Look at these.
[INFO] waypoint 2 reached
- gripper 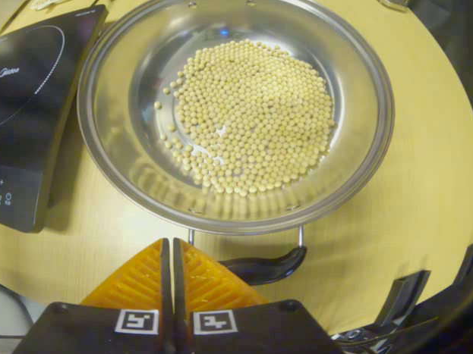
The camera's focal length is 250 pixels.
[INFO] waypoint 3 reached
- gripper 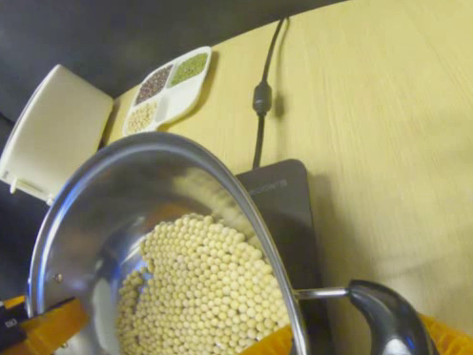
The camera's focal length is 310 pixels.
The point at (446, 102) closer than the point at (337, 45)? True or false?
True.
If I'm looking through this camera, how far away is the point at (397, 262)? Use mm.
182 millimeters.
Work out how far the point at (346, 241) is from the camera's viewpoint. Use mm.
211 millimeters.
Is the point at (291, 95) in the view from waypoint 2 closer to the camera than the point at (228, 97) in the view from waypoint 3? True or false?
True.
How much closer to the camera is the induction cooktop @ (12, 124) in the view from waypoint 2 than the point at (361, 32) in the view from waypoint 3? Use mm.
142 millimeters.
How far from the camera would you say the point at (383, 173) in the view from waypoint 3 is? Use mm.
219 millimeters.
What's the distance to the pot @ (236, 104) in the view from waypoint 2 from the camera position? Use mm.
244 millimeters.
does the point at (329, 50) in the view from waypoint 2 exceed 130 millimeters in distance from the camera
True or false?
True.
